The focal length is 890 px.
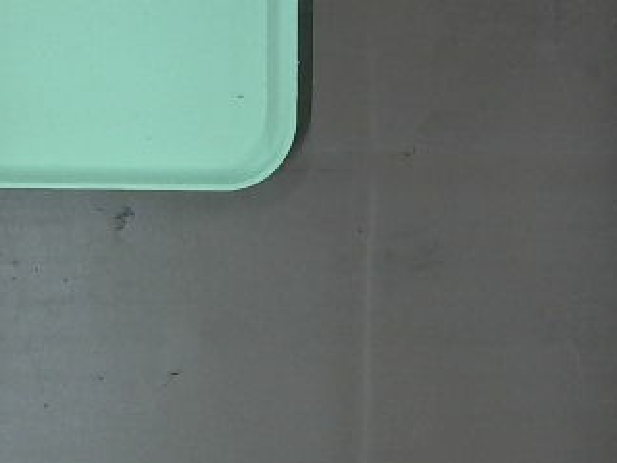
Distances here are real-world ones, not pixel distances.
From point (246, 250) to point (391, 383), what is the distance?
100 millimetres

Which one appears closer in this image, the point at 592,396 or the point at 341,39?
the point at 341,39

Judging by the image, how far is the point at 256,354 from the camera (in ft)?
1.478

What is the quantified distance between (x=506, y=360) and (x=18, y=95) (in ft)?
0.898

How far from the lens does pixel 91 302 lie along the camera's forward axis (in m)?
0.445

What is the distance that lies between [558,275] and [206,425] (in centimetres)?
19.4

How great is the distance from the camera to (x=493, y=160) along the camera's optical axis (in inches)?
17.26

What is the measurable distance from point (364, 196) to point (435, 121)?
0.050 meters

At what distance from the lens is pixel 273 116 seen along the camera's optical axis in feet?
1.417

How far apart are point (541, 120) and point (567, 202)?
0.043 meters

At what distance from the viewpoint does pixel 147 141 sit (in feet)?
1.421

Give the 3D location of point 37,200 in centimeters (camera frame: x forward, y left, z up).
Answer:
(43.7, 13.2, 1.5)

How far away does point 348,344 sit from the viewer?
0.451 m

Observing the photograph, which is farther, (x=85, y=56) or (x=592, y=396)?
(x=592, y=396)

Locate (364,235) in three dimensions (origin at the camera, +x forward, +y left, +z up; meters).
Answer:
(0.443, -0.028, -0.002)

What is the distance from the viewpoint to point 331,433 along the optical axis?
457 millimetres

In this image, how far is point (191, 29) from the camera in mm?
426

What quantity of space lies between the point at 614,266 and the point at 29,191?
0.957 ft

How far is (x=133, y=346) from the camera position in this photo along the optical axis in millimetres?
449

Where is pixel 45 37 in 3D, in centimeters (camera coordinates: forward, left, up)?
(42.4, 12.4, 9.1)
